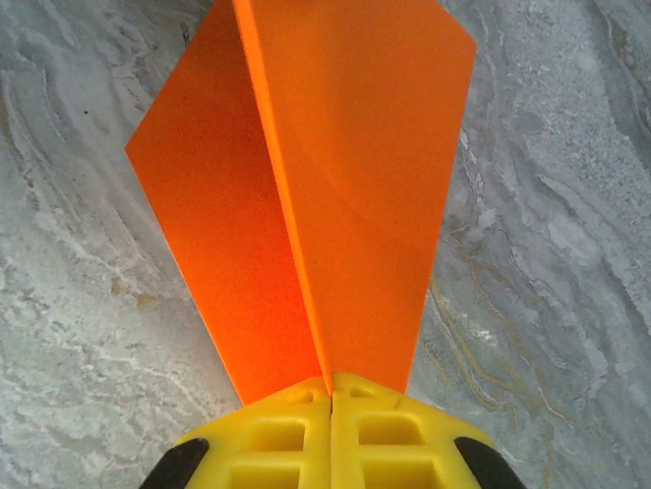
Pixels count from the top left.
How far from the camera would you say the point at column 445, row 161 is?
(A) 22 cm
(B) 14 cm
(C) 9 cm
(B) 14 cm
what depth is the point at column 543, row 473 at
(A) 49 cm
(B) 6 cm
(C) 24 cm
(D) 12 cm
(D) 12 cm
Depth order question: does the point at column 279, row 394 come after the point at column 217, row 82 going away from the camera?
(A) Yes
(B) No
(B) No
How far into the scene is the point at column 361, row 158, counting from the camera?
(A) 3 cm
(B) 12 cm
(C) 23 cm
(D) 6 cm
(B) 12 cm
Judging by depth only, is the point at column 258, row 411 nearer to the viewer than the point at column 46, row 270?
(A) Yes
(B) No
(A) Yes
